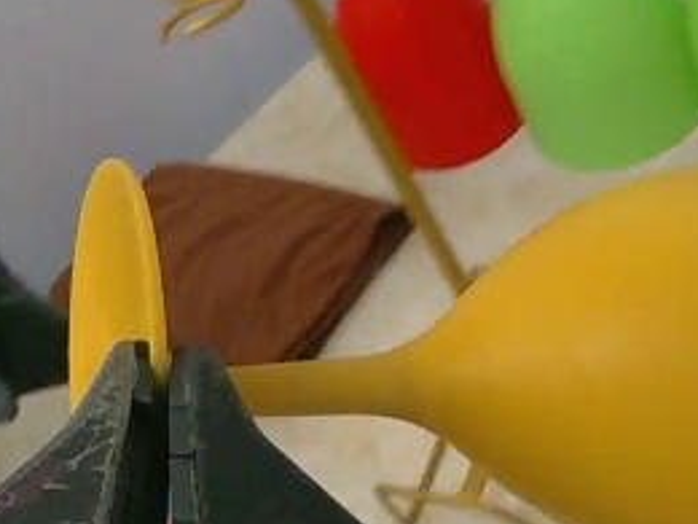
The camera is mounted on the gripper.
(1) how far away is point x=4, y=41 from the camera in this shot
Answer in mm. Number only.
Solution: 855
(2) If you measured straight from point x=218, y=511 to point x=213, y=326 with a ruler, what would you get, in mm? Number only.
Solution: 685
(3) Is point x=213, y=326 or point x=218, y=511 the nearer one?
Solution: point x=218, y=511
(4) Checking: how far is point x=339, y=519 from my camera right now, in mm? Number only.
Solution: 83
